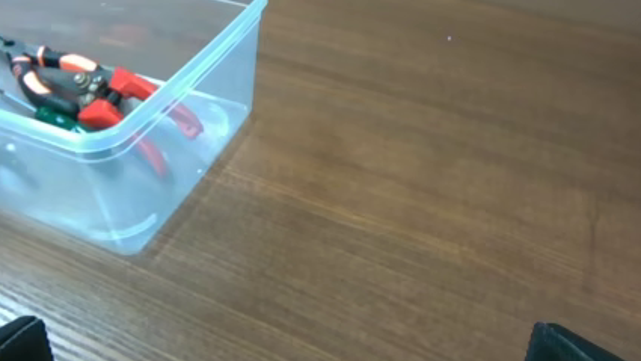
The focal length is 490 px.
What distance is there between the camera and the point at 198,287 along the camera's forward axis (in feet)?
0.89

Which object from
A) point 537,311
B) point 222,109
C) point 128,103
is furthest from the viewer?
point 128,103

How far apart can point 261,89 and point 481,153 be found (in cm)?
18.3

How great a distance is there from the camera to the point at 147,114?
0.723 feet

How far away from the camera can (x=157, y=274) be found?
27.4 centimetres

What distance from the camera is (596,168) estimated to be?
1.228ft

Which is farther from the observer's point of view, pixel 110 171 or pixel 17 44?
pixel 17 44

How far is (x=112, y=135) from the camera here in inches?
8.18

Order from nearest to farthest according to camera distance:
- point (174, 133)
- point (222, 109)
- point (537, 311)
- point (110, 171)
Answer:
point (110, 171) → point (174, 133) → point (537, 311) → point (222, 109)

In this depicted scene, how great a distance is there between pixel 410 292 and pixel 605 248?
0.14 metres

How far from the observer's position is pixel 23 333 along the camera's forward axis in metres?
0.08

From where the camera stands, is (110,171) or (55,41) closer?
(110,171)

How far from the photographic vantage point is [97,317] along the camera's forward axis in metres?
0.25

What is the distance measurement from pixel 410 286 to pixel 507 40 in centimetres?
33.5

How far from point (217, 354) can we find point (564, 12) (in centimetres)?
52.7

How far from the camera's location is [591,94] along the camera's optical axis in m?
0.45

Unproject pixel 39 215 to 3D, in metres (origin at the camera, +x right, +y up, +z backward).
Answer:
(-0.169, -0.021, -0.284)

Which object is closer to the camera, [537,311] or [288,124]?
[537,311]

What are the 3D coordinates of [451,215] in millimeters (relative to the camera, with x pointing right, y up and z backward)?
(85, -22, -326)

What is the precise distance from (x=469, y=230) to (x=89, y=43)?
1.126 ft

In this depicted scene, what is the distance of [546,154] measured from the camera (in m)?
0.38

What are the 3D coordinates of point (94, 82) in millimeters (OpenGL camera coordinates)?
(-174, 75, -362)

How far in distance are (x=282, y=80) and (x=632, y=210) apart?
0.28m
